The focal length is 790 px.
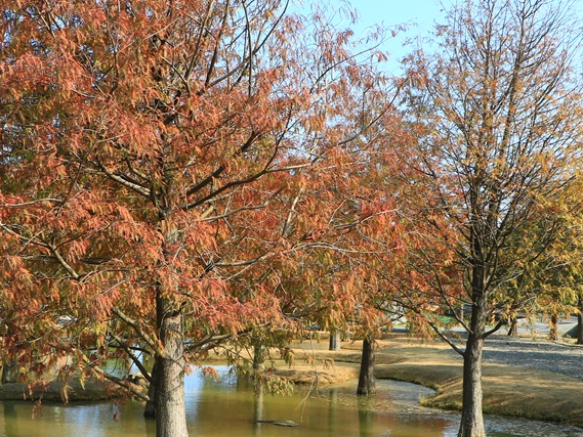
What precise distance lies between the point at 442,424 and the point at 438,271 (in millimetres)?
6135

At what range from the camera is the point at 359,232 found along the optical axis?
546 inches

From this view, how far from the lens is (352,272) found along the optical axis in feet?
40.7

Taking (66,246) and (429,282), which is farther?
(429,282)

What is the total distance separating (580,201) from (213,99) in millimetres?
9941

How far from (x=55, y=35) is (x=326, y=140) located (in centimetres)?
445

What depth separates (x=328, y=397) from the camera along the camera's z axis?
2804cm

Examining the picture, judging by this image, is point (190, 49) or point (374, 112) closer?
point (190, 49)

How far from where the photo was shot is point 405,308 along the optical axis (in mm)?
19358

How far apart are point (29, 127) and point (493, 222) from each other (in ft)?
37.7

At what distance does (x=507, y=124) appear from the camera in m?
18.5

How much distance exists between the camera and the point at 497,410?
82.6 feet

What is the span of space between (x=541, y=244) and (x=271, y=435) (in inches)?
331

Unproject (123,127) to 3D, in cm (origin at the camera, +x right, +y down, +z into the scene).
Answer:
(-224, -121, 1058)

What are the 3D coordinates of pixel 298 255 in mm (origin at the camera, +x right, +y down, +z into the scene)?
(112, 587, 12577)

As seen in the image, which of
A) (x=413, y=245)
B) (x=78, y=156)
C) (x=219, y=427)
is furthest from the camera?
(x=219, y=427)

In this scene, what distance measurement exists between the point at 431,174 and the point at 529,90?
2.99 m

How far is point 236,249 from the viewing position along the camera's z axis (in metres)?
13.0

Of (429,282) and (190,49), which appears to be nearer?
(190,49)

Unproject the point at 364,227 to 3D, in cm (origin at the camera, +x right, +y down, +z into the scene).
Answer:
(125, 16, 1371)

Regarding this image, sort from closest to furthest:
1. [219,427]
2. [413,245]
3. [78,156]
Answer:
1. [78,156]
2. [413,245]
3. [219,427]

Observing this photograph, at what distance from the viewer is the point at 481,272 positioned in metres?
19.3

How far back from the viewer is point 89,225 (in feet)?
34.1
